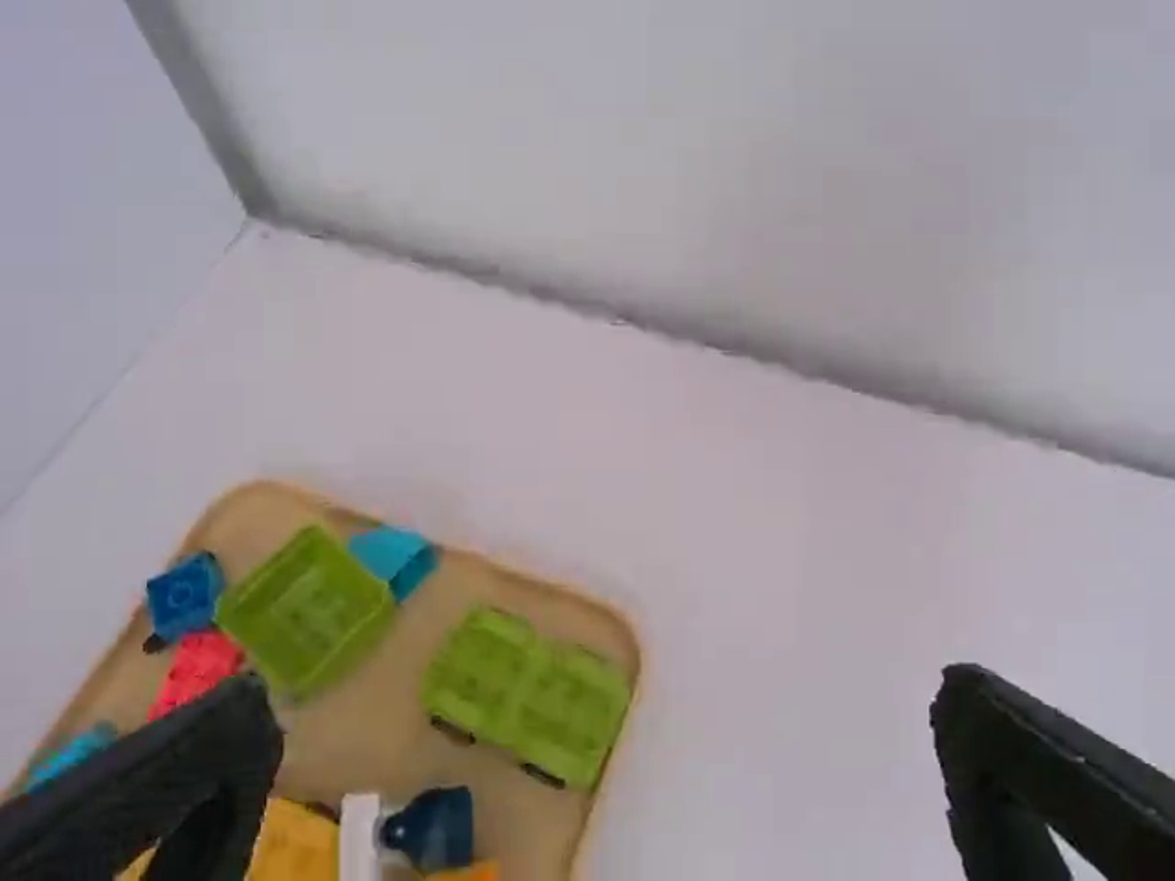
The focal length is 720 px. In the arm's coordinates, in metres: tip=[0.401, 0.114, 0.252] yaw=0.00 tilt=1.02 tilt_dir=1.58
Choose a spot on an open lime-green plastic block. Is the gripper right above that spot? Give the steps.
Open lime-green plastic block: pixel (305, 612)
Where the gripper would land: (617, 846)
Offset right in the picture ≈ -0.156 m
Offset up in the picture ≈ 0.104 m
Picture right, in the arm's axes = (cos(yaw), sin(yaw)) = (cos(0.00), sin(0.00)) = (1.000, 0.000)
Picture up, in the arm's axes = (-sin(yaw), cos(yaw)) = (0.000, 1.000)
Move = offset right × picture right + offset up × picture up = -0.156 × (1.000, 0.000) + 0.104 × (0.000, 1.000) = (-0.156, 0.104) m
Target = tip + move = (0.401, 0.114) + (-0.156, 0.104) = (0.245, 0.218) m
Length of the move = √((-0.156)² + 0.104²) = 0.187 m
Lined up (within 0.02 m)? 0.187 ≥ 0.02, so no
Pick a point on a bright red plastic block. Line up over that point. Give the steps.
Bright red plastic block: pixel (195, 670)
Where the gripper would land: (617, 846)
Offset right in the picture ≈ -0.215 m
Offset up in the picture ≈ 0.079 m
Picture right, in the arm's axes = (cos(yaw), sin(yaw)) = (cos(0.00), sin(0.00)) = (1.000, 0.000)
Picture up, in the arm's axes = (-sin(yaw), cos(yaw)) = (0.000, 1.000)
Move = offset right × picture right + offset up × picture up = -0.215 × (1.000, 0.000) + 0.079 × (0.000, 1.000) = (-0.215, 0.079) m
Target = tip + move = (0.401, 0.114) + (-0.215, 0.079) = (0.186, 0.193) m
Length of the move = √((-0.215)² + 0.079²) = 0.229 m
Lined up before the move (within 0.02 m)? 0.229 ≥ 0.02, so no
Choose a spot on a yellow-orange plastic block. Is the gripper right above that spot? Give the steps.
Yellow-orange plastic block: pixel (294, 843)
Where the gripper would land: (617, 846)
Offset right in the picture ≈ -0.141 m
Offset up in the picture ≈ 0.000 m
Picture right, in the arm's axes = (cos(yaw), sin(yaw)) = (cos(0.00), sin(0.00)) = (1.000, 0.000)
Picture up, in the arm's axes = (-sin(yaw), cos(yaw)) = (0.000, 1.000)
Move = offset right × picture right + offset up × picture up = -0.141 × (1.000, 0.000) + 0.000 × (0.000, 1.000) = (-0.141, 0.000) m
Target = tip + move = (0.401, 0.114) + (-0.141, 0.000) = (0.260, 0.114) m
Length of the move = √((-0.141)² + 0.000²) = 0.141 m
Lined up (within 0.02 m)? 0.141 ≥ 0.02, so no
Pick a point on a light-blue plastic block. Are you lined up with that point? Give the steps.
Light-blue plastic block: pixel (397, 557)
Where the gripper would land: (617, 846)
Offset right in the picture ≈ -0.112 m
Offset up in the picture ≈ 0.132 m
Picture right, in the arm's axes = (cos(yaw), sin(yaw)) = (cos(0.00), sin(0.00)) = (1.000, 0.000)
Picture up, in the arm's axes = (-sin(yaw), cos(yaw)) = (0.000, 1.000)
Move = offset right × picture right + offset up × picture up = -0.112 × (1.000, 0.000) + 0.132 × (0.000, 1.000) = (-0.112, 0.132) m
Target = tip + move = (0.401, 0.114) + (-0.112, 0.132) = (0.289, 0.246) m
Length of the move = √((-0.112)² + 0.132²) = 0.173 m
Lined up (within 0.02 m)? 0.173 ≥ 0.02, so no
